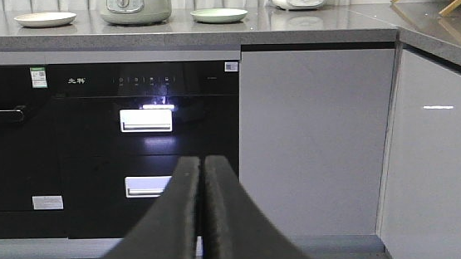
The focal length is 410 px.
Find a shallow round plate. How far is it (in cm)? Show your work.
Location: (212, 16)
Opposite edges: (193, 15), (245, 15)
Span in pixels = 245 - 193 = 52 px
Real span ≈ 17.4 cm
Distance from the camera = focal length · real span / span in pixels = 410 · 17.4 / 52 = 137.2 cm
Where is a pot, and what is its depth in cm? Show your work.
Location: (139, 2)
Opposite edges: (98, 3), (170, 2)
Span in pixels = √((170 - 98)² + (3 - 2)²) = 72 px
Real span ≈ 23.6 cm
Distance from the camera = focal length · real span / span in pixels = 410 · 23.6 / 72 = 134.4 cm
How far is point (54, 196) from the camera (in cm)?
138.5
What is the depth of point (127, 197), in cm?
138.7
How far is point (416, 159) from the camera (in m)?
1.121
